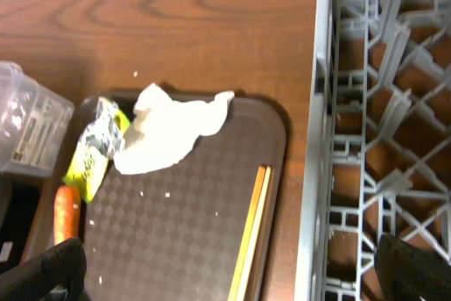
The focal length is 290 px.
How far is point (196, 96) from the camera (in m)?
0.34
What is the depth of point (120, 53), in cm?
41.5
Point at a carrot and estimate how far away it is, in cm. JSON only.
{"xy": [67, 197], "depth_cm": 34.5}
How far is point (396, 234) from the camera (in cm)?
23.6
